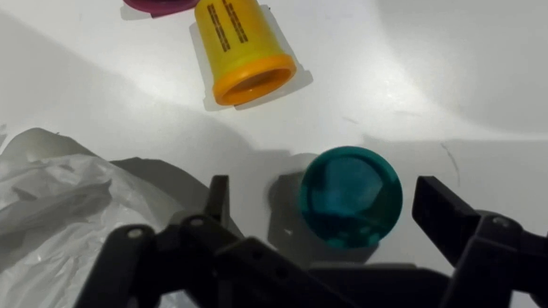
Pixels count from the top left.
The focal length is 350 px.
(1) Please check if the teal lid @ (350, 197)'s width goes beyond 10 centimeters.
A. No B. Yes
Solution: A
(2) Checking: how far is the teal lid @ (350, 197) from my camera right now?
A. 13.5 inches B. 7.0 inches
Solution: B
